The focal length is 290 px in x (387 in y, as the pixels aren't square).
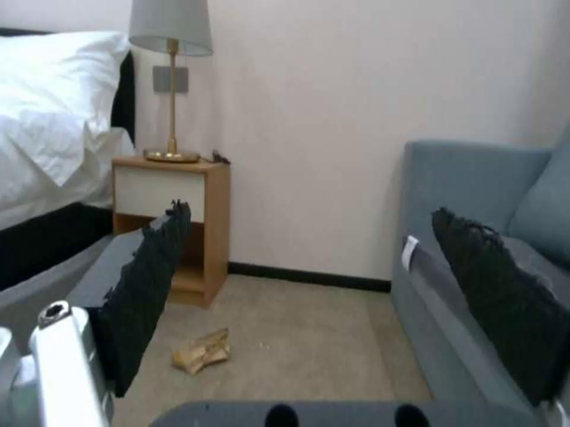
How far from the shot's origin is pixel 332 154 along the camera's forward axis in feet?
4.492

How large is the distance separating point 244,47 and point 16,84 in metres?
0.906

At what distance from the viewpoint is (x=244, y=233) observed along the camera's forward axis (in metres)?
1.464

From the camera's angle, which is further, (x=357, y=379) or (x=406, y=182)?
(x=406, y=182)

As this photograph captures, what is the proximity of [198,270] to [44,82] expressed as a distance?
815mm

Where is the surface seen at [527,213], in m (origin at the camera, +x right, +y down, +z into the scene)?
(0.884, -0.004, 1.038)

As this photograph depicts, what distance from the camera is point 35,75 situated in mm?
1121

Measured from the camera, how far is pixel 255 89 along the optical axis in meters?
1.367

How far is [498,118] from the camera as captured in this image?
1.268 meters

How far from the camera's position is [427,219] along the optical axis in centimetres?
117.0

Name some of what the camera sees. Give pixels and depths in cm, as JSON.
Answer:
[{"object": "tan paper scrap", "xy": [202, 351], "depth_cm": 89.9}]

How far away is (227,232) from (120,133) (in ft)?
1.976

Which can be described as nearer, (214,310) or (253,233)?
(214,310)

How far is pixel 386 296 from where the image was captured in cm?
138.0

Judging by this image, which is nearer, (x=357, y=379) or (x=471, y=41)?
(x=357, y=379)

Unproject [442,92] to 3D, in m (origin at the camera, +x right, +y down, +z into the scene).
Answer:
(0.705, -0.410, 1.278)

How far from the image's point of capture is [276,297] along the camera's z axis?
4.289ft

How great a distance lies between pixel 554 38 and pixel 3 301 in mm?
2063
